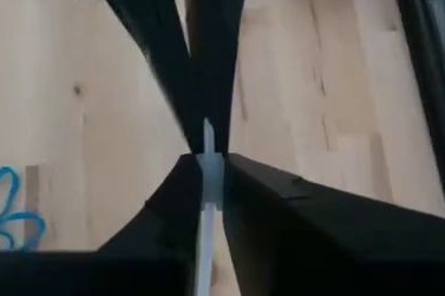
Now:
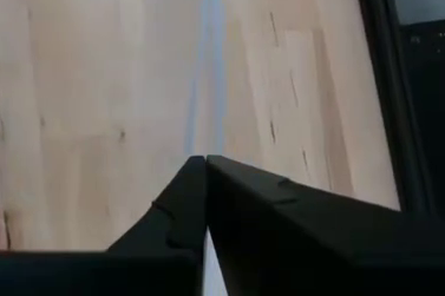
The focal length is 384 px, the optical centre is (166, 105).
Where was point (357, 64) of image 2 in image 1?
[419, 170]
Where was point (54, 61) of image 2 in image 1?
[105, 165]
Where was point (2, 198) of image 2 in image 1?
out of view
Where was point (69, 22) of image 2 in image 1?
[121, 127]
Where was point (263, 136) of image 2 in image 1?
hidden
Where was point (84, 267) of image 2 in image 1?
on the gripper
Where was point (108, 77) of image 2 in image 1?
[154, 181]
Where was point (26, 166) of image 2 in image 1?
hidden
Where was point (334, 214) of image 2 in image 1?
on the gripper
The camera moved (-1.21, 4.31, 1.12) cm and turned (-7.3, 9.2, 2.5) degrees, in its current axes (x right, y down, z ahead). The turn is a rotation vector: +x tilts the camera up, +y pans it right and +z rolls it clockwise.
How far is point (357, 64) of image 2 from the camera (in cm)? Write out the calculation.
Match in image 1: (419, 170)
Lens distortion: small
Without the rotation = (419, 170) rotated by (7.3, -9.2, -2.5) degrees = (338, 108)
Parallax in y = 108 − 64 = 44 px
Pixels from centre = 108 − 105 = 3 px
Depth = (focal length × move down − pixels from centre × move ahead) ÷ parallax = (384 × 4.31 − 3 × 1.12) ÷ 44 = (1655.04 − 3.36) ÷ 44 = 1651.68 ÷ 44 = 37.5 cm
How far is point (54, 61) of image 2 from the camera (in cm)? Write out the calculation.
Match in image 1: (105, 165)
Lens distortion: small
Without the rotation = (105, 165) rotated by (7.3, -9.2, -2.5) degrees = (42, 121)
Parallax in y = 121 − 61 = 60 px
Pixels from centre = 121 − 105 = 16 px
Depth = (focal length × move down − pixels from centre × move ahead) ÷ parallax = (384 × 4.31 − 16 × 1.12) ÷ 60 = (1655.04 − 17.92) ÷ 60 = 1637.12 ÷ 60 = 27.3 cm
